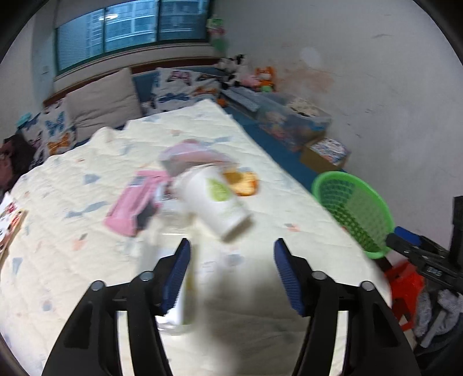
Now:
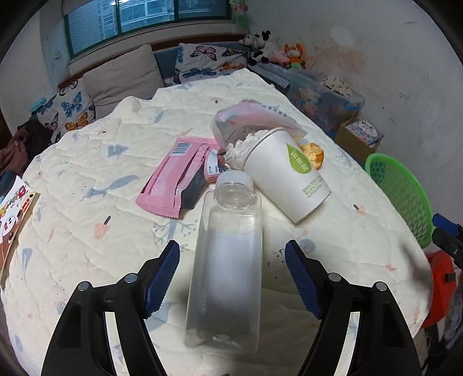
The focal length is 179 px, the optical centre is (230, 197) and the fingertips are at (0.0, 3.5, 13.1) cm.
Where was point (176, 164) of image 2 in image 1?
[133, 194]
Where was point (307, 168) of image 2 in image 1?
[225, 197]
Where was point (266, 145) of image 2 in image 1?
[196, 179]
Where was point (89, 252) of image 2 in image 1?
[69, 261]
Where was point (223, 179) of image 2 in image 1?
[163, 207]
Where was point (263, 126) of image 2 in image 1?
[200, 162]
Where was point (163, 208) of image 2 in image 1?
[123, 229]
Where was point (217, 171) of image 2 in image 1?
[160, 200]
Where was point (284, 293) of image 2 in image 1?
[211, 296]
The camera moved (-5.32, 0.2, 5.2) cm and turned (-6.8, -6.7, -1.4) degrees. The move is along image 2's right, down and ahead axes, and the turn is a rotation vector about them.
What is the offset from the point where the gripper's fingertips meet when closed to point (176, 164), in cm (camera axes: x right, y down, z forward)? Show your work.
Same point in image 1: (133, 194)
Lens distortion: too large to triangulate
Estimated depth ≈ 20.3 cm
Right of the camera ≈ -6.5 cm
Down from the camera ≈ -3.9 cm
Offset = (right, down, depth) - fingertips = (-6.5, -3.9, 20.3) - (0.0, 3.5, 13.1) = (-6.5, -7.4, 7.2) cm
Would the fingertips close on that exact spot? no
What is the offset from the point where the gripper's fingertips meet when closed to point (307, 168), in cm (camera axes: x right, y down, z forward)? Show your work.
Same point in image 1: (225, 197)
Lens distortion: too large to triangulate
Estimated depth ≈ 15.7 cm
Right of the camera ≈ 7.2 cm
Down from the camera ≈ -2.7 cm
Offset = (right, down, depth) - fingertips = (7.2, -2.7, 15.7) - (0.0, 3.5, 13.1) = (7.2, -6.2, 2.6) cm
Would the fingertips close on that exact spot? no
